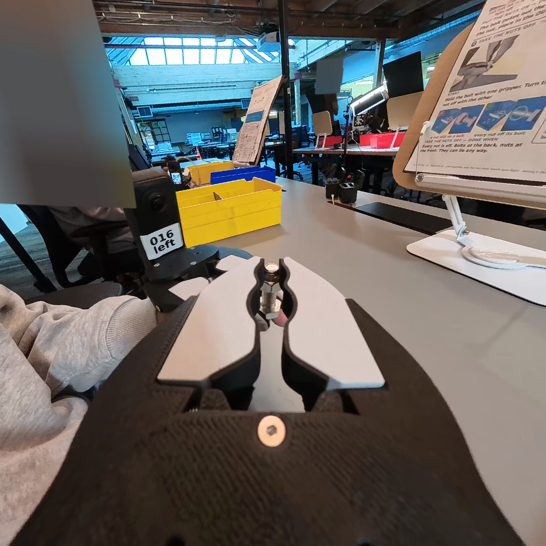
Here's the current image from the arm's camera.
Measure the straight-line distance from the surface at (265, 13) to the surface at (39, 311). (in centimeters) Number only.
697
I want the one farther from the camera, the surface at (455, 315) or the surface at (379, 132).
surface at (379, 132)
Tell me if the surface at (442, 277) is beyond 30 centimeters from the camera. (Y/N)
Y
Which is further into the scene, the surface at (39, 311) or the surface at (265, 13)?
surface at (265, 13)
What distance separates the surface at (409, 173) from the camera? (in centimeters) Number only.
40
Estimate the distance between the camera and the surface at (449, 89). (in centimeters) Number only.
35
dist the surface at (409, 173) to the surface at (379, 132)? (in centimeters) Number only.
299
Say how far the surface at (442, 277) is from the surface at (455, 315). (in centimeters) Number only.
9
